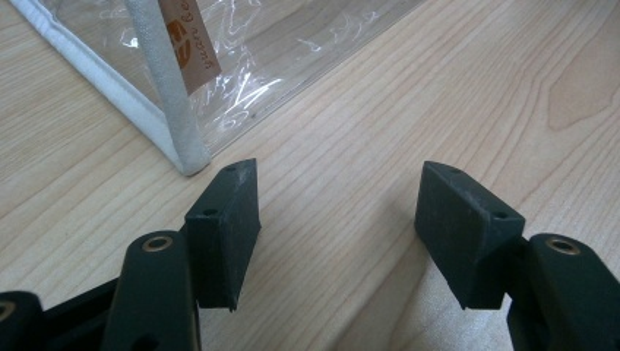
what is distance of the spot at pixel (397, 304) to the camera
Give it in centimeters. 9.5 centimeters
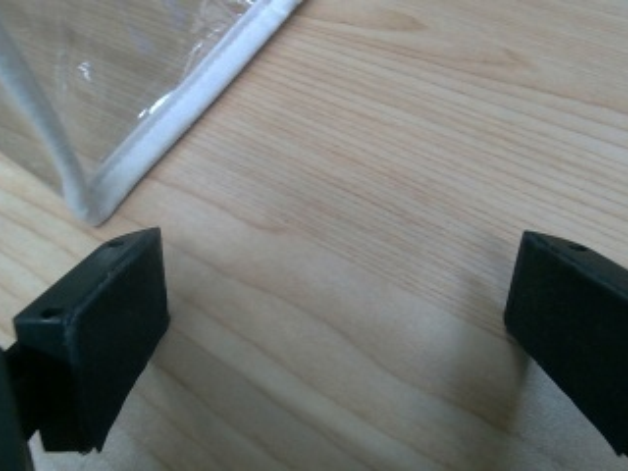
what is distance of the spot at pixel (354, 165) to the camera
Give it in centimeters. 12.2 centimeters
